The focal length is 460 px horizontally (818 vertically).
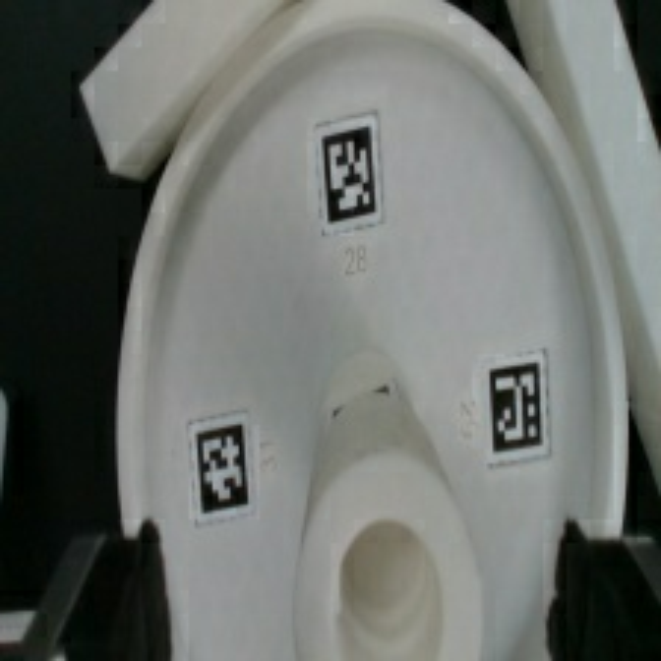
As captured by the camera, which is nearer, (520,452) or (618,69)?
(618,69)

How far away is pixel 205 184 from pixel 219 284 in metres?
0.024

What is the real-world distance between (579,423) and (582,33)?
89 mm

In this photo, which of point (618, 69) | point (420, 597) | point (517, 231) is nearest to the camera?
point (420, 597)

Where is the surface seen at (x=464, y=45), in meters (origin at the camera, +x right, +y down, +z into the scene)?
(0.050, -0.061, 0.181)

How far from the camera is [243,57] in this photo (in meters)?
0.178

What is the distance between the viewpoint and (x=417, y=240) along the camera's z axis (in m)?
0.196

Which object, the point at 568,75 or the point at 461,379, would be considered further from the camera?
the point at 461,379

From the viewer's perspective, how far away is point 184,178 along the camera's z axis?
18.2 cm

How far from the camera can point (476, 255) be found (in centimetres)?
19.6

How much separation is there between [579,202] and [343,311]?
0.096m

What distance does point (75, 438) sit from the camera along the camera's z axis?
207 mm

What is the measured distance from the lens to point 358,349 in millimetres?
199

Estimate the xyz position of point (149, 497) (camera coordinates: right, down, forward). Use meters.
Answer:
(-0.078, 0.041, 0.196)

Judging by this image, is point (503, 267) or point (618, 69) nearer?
point (618, 69)

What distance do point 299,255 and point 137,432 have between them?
0.077 metres

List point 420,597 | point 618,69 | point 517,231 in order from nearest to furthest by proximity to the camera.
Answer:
point 420,597
point 618,69
point 517,231

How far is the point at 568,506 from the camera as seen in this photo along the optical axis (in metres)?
0.200

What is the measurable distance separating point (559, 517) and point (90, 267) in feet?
0.692

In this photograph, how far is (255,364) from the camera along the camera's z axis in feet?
0.653

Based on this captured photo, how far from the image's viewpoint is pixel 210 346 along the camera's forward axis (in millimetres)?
198

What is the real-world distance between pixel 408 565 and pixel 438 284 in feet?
0.284

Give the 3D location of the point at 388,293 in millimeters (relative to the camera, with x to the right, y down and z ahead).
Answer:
(22, -8, 197)
